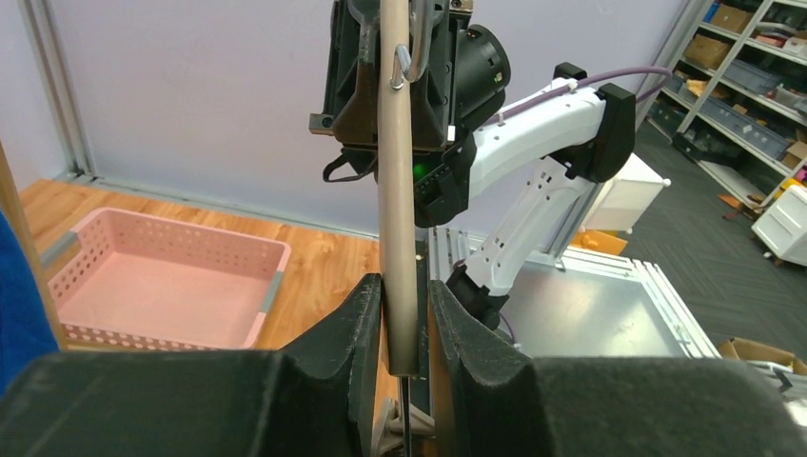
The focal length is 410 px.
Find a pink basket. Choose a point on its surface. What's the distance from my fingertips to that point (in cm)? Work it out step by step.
Where the fingertips would meet: at (408, 284), depth ≈ 14.9 cm
Pink basket: at (167, 286), depth ≈ 62.8 cm
Ahead = object depth - fingertip depth = 62.8 - 14.9 = 47.9 cm
Right of the fingertips ≈ -37.5 cm
Down from the fingertips ≈ 6.4 cm
Distance = sqrt(ahead^2 + right^2 + down^2) = sqrt(47.9^2 + (-37.5)^2 + 6.4^2) = 61.2 cm
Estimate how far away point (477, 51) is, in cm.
30.4
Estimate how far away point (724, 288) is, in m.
2.560
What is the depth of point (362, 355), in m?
0.078
